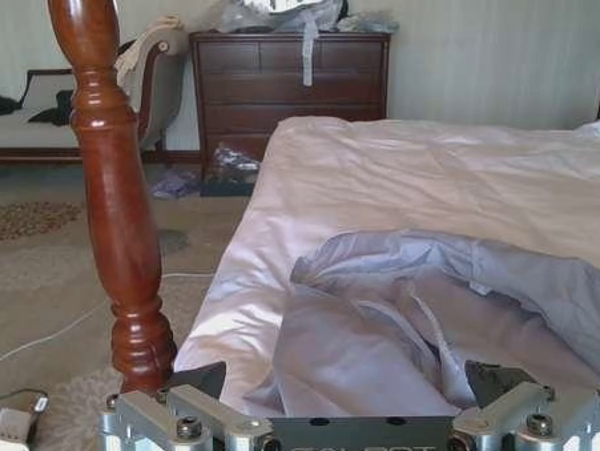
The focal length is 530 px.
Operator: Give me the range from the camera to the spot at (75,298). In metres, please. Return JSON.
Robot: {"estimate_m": 1.97}
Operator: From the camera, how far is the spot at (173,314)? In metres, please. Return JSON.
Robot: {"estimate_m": 1.85}
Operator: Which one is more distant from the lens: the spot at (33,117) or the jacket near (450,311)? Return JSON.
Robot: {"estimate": "spot at (33,117)"}
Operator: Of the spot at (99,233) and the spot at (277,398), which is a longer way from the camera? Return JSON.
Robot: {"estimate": "spot at (99,233)"}
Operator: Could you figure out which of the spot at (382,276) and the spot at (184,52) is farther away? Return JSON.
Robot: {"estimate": "spot at (184,52)"}
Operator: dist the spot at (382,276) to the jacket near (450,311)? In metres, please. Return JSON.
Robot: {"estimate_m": 0.10}
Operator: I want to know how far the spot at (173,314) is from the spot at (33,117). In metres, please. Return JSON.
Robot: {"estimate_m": 2.05}
